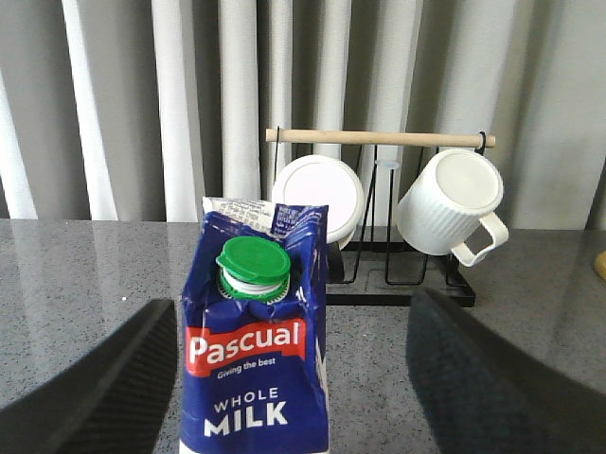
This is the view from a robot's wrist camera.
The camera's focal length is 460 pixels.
Depth of the surface at x=6, y=52 from the viewer (centimetres)? Just the number.
57.5

Need depth of the surface at x=86, y=380 from the camera. Report lengths in centimetres. Just the number.
7.4

I want the one farther from the camera, the surface at x=313, y=219 or the surface at x=13, y=252.
surface at x=13, y=252

From this vantage point, how far off is the surface at x=496, y=59 (centimetres)? Just the number.
59.2

Quick check: how far is the surface at x=496, y=59 from the surface at x=86, y=380 (centimetres)? Just the number.
62.5

How much is the distance from the surface at x=132, y=42 to the surface at x=313, y=219 (centimetres)? Just the number.
49.9

what depth is the surface at x=132, y=42 at
Report lengths in centimetres. Just the number.
60.6

